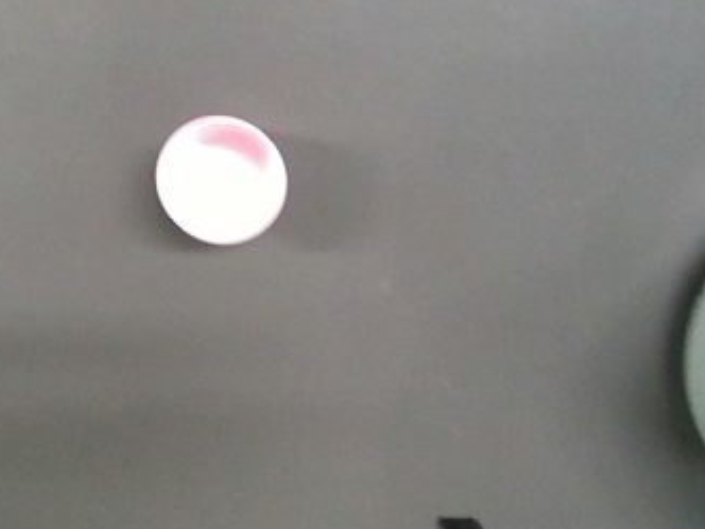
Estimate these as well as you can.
Tell me the distance from the viewpoint to the spot at pixel (264, 131).
A) 56.6 cm
B) 35.9 cm
A)
Is the separation between the spot at pixel (363, 328) and the camera under 50 cm?
A) Yes
B) No
B)
Report the depth value at the spot at pixel (380, 232).
A) 117.2 cm
B) 58.8 cm
B)
Check whether the distance from the camera to the spot at pixel (243, 223) exceeds 100 cm.
A) Yes
B) No
B)
Depth estimate for the spot at pixel (93, 296), please.
A) 13.9 cm
B) 57.7 cm
C) 28.3 cm
B)
distance from camera to the spot at pixel (616, 487)?
A) 131.9 cm
B) 92.1 cm
C) 64.3 cm
D) 188.9 cm
C)
Please compute the straight-line distance between the spot at pixel (264, 131) and the spot at pixel (500, 5).
A) 17.6 cm
B) 48.0 cm
C) 29.1 cm
D) 79.2 cm
A)
How far does the spot at pixel (500, 5) lie from the point of view of this shot?
A) 56.5 cm
B) 121.4 cm
C) 260.8 cm
D) 560.3 cm
A)
